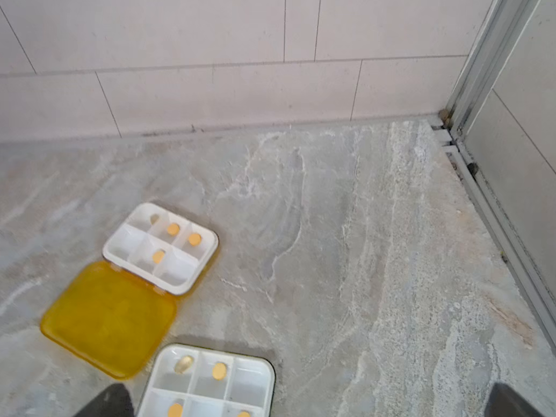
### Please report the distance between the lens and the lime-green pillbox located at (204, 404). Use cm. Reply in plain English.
The lime-green pillbox located at (204, 404) has a depth from the camera of 29.1cm.

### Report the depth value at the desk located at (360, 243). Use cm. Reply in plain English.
From the lens, the desk located at (360, 243) is about 37.3cm away.

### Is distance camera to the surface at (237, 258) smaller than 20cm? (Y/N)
N

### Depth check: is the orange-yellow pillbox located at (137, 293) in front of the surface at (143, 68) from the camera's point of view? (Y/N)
Y

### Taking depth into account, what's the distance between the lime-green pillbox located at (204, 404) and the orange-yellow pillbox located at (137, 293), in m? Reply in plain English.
In the real scene, the lime-green pillbox located at (204, 404) and the orange-yellow pillbox located at (137, 293) are separated by 0.109m, point to point.

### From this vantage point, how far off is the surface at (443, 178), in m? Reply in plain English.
The surface at (443, 178) sits 0.418m from the camera.

